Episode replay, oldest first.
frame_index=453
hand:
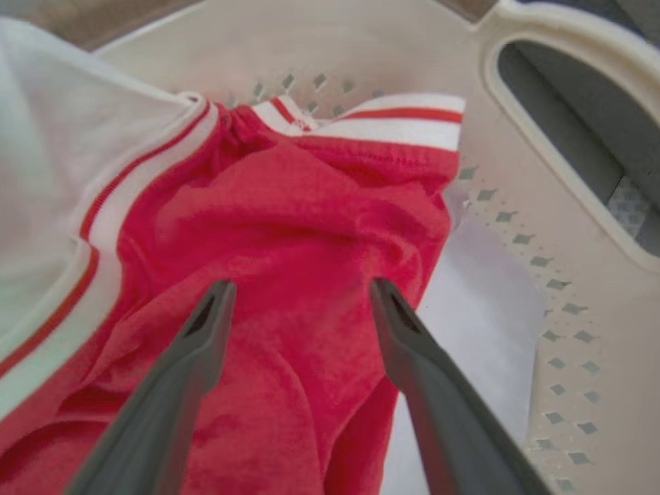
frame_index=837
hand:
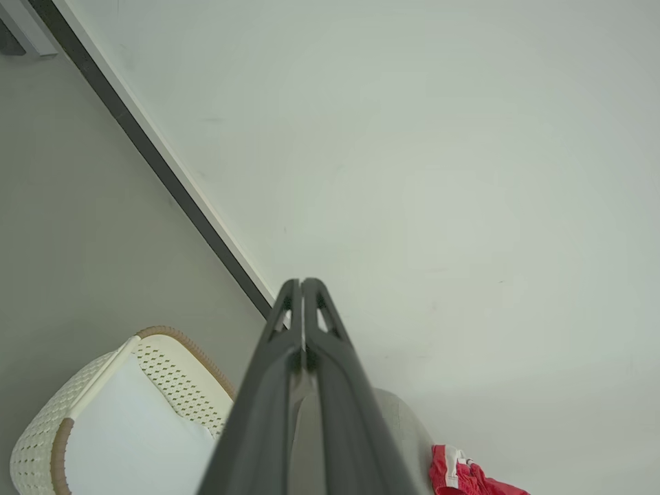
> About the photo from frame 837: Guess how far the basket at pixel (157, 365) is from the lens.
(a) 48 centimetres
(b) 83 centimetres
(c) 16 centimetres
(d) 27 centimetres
a
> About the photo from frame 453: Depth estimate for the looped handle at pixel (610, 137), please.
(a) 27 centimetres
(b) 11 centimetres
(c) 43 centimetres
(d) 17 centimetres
a
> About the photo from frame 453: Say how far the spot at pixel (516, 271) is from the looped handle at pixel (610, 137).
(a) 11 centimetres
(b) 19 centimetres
b
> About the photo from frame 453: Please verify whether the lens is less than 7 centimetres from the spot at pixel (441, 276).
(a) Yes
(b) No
b
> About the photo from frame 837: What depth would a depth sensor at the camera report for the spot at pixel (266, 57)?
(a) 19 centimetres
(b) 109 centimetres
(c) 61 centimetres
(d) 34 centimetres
c
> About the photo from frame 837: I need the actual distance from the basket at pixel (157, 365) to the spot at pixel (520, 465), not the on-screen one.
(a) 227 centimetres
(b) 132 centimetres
b
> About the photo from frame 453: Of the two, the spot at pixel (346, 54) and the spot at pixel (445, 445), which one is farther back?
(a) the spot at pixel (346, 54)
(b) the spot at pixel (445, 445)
a
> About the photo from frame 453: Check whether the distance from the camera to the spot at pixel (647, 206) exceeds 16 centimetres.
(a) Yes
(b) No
a
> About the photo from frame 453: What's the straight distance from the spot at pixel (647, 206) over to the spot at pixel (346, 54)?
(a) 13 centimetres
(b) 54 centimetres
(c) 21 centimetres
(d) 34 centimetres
d
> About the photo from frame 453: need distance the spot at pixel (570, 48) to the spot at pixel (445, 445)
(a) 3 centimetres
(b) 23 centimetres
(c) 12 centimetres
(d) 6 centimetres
c
